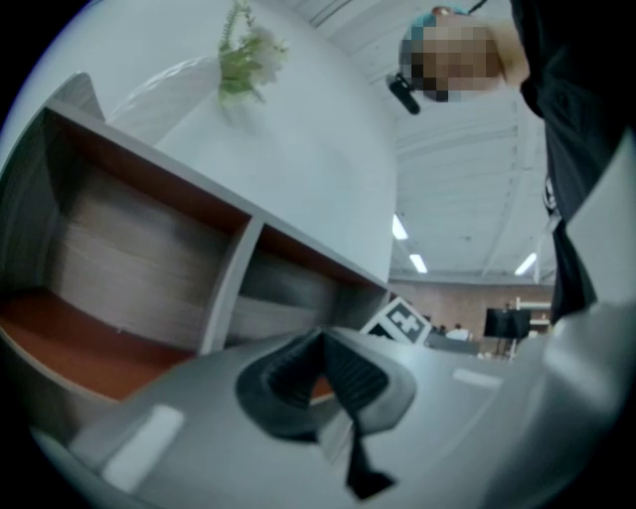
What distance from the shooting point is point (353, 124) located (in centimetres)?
50.7

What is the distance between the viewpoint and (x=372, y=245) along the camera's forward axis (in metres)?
0.553

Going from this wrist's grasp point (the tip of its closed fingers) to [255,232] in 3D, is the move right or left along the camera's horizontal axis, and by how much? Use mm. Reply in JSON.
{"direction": "left", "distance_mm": 65}

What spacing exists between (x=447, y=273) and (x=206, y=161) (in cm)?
568.4

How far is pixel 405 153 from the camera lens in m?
1.369

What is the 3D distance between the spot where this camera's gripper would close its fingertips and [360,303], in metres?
0.264

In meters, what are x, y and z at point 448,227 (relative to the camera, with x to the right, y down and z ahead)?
(2.393, -0.514, 2.234)

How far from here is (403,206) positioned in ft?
7.258

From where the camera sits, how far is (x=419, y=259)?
10.391 feet

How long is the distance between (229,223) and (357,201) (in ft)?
1.417

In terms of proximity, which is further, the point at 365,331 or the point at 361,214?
the point at 361,214

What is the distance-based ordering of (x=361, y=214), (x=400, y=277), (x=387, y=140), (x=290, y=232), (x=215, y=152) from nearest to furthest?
1. (x=290, y=232)
2. (x=215, y=152)
3. (x=361, y=214)
4. (x=387, y=140)
5. (x=400, y=277)

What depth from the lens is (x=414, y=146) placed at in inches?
49.14

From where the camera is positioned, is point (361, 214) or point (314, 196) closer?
point (314, 196)

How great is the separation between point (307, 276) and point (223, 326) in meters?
0.235

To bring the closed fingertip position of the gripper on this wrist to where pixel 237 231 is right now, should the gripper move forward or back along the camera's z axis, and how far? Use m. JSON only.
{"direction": "forward", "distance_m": 0.071}

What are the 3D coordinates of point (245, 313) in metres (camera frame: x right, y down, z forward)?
(-0.130, 0.105, 0.242)

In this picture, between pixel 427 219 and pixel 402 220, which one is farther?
pixel 402 220

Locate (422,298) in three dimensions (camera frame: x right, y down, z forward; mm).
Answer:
(3498, 1479, 4353)

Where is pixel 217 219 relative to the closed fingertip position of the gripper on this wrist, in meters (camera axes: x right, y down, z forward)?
(-0.131, -0.097, 0.049)

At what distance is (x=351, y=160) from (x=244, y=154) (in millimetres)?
377

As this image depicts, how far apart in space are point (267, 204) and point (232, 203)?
0.172 m

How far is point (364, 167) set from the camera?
0.538m

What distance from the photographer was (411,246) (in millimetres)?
3375

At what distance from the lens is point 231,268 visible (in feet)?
0.389

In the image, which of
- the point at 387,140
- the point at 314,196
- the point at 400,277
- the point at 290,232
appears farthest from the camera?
the point at 400,277

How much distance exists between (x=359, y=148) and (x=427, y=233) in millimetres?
2968
